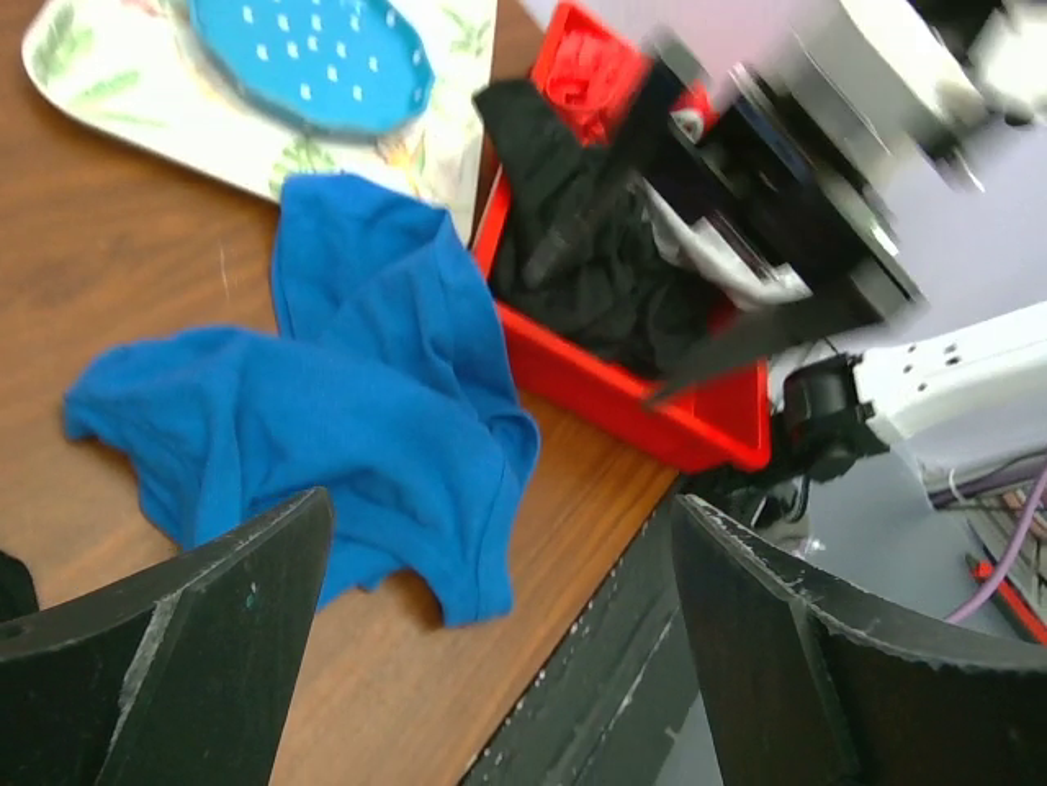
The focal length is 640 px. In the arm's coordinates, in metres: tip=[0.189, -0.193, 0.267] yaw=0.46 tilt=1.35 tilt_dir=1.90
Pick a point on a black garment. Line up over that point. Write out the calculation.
Black garment: pixel (624, 303)
Spot straight below the gripper: (269, 631)
Error right in the picture ≈ 0.241 m
Error up in the picture ≈ 0.284 m
Picture right, in the arm's axes = (cos(yaw), sin(yaw)) = (cos(0.46), sin(0.46)) = (0.896, 0.444)
Picture up, in the arm's axes = (-sin(yaw), cos(yaw)) = (-0.444, 0.896)
Move = error right · picture right + error up · picture up = 0.241 · (0.896, 0.444) + 0.284 · (-0.444, 0.896) = (0.090, 0.361) m
Goal = tip + move = (0.189, -0.193) + (0.090, 0.361) = (0.279, 0.168) m
Distance to move = √(0.090² + 0.361²) = 0.372 m
Lined up already (within 0.02 m)? 0.372 ≥ 0.02, so no
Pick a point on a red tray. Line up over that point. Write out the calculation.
Red tray: pixel (725, 441)
Spot straight below the gripper: (269, 631)
Error right in the picture ≈ 0.304 m
Error up in the picture ≈ 0.153 m
Picture right, in the arm's axes = (cos(yaw), sin(yaw)) = (cos(0.46), sin(0.46)) = (0.896, 0.444)
Picture up, in the arm's axes = (-sin(yaw), cos(yaw)) = (-0.444, 0.896)
Move = error right · picture right + error up · picture up = 0.304 · (0.896, 0.444) + 0.153 · (-0.444, 0.896) = (0.204, 0.272) m
Goal = tip + move = (0.189, -0.193) + (0.204, 0.272) = (0.393, 0.079) m
Distance to move = √(0.204² + 0.272²) = 0.340 m
Lined up already (within 0.02 m)? 0.340 ≥ 0.02, so no
